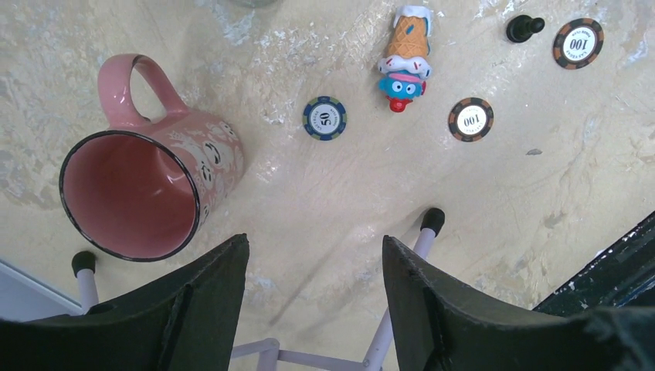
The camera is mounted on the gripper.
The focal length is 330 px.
Input: If the gripper must avoid moving toward the black knob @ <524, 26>, should it shift left or right in the camera image?
Output: left
Input: Would panning the wrist camera slightly right bring the pink mug nearer the image centre?
Output: no
Input: From the viewpoint of someone standing in front of the camera but facing away from the lens, on which side, left or right, does the black knob sit relative to the blue poker chip @ <324, 115>?
Output: right
Input: If the pink mug were moved slightly rightward in the frame, would it get farther from the blue poker chip @ <324, 115> in the image?
Output: no
